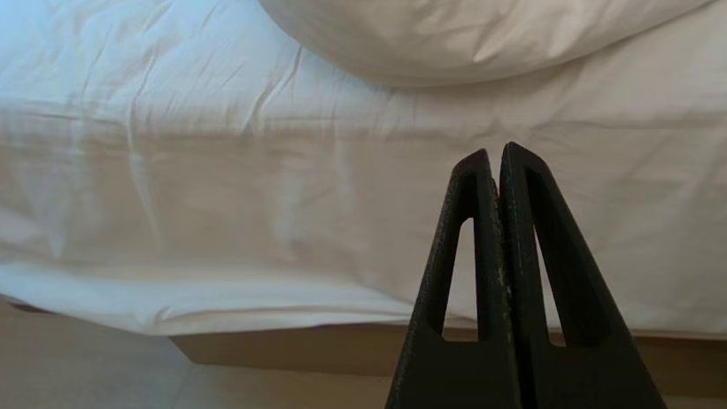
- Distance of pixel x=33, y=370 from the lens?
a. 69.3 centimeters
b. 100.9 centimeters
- b
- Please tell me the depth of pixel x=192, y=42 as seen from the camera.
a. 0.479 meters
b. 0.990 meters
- a
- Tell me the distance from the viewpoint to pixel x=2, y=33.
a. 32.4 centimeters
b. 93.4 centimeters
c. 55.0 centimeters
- c
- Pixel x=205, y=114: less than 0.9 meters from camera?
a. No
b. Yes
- b
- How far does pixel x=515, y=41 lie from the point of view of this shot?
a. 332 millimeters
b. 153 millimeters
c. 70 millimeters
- a
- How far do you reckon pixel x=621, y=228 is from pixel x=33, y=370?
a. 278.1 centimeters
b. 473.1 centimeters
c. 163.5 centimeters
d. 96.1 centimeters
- d
